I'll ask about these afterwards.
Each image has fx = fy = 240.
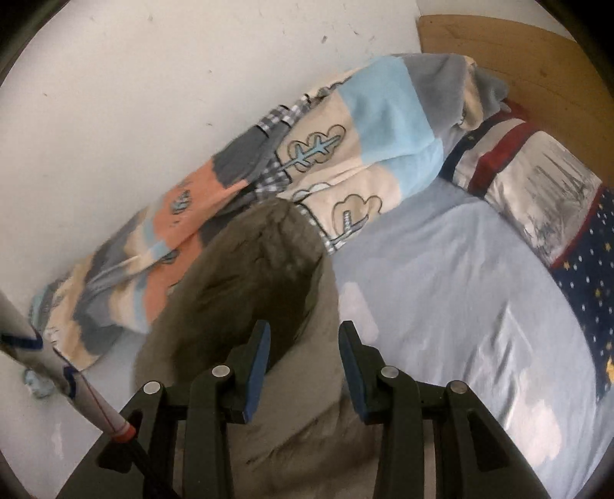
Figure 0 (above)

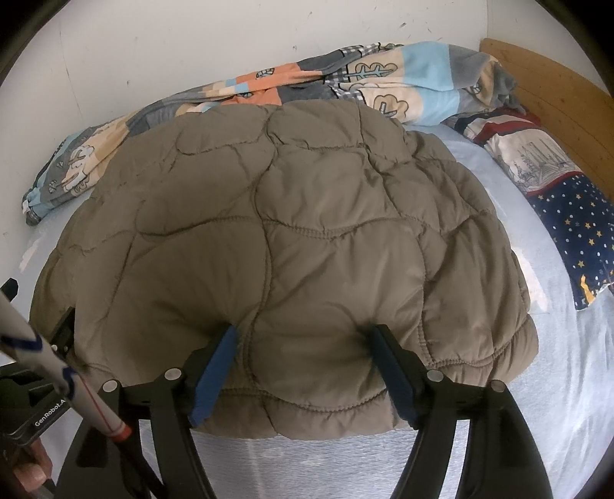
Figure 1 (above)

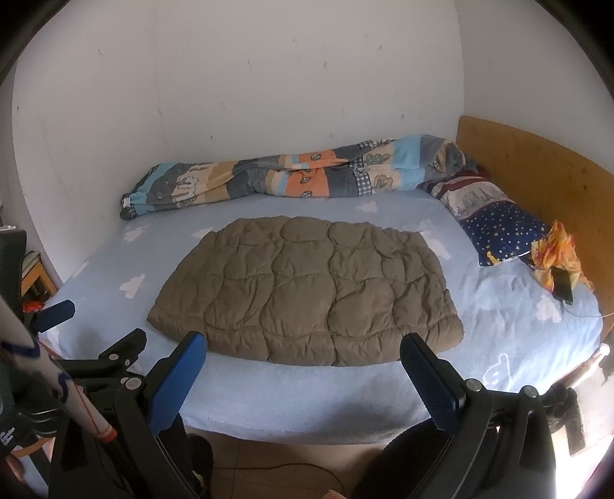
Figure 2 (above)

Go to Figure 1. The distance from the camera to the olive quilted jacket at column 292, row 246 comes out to 5.1 in.
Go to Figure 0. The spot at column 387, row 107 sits 11.2 in from the camera.
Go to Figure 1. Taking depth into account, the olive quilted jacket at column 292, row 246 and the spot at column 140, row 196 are 5.5 in apart.
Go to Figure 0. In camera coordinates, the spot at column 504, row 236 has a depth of 11.3 in.
